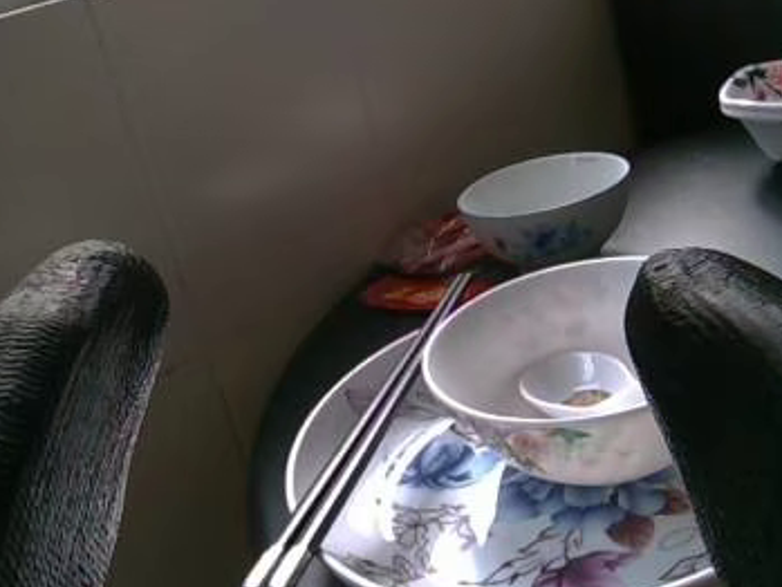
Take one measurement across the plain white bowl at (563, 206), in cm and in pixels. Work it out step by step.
Actual size ~ 9.5 cm
Edge pixels: (471, 225), (627, 194)
Size in the image = sqrt((627 - 471)**2 + (225 - 194)**2) = 159 px
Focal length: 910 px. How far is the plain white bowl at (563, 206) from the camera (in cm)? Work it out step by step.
Depth = focal length * actual size / size in the image = 910 * 9.5 / 159 = 54.4 cm
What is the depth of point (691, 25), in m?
0.85
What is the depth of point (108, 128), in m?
0.54
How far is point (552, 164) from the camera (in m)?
0.63
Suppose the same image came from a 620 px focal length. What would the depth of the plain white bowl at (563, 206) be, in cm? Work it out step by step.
Depth = focal length * actual size / size in the image = 620 * 9.5 / 159 = 37.0 cm
